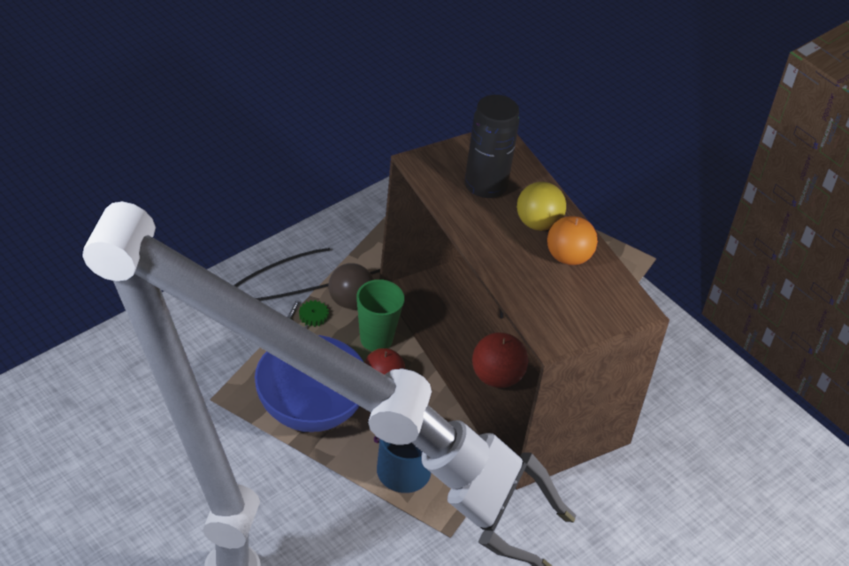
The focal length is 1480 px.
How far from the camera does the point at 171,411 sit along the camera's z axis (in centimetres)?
166.7

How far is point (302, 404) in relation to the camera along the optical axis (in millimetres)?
2131

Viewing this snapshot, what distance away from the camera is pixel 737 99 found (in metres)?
4.124

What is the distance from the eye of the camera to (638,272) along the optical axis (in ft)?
7.795

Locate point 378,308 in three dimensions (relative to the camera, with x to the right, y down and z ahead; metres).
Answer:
(-0.070, 0.038, 2.218)

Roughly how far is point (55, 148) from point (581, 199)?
1.348 metres

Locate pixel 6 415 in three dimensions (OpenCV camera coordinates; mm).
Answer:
(-589, 186, 2080)

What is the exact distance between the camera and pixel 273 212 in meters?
3.662

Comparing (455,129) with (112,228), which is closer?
(112,228)

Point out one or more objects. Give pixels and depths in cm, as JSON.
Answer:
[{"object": "ball", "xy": [541, 205], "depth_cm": 198.5}]

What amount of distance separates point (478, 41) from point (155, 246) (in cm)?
280.9

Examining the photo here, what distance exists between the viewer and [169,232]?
11.764 ft

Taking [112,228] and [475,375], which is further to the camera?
[475,375]

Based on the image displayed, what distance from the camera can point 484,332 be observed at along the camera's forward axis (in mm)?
2251

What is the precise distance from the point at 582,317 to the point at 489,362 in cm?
24.1

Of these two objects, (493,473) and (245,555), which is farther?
(245,555)

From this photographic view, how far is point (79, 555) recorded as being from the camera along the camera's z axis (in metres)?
1.937

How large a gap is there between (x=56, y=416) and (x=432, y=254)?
2.044 ft
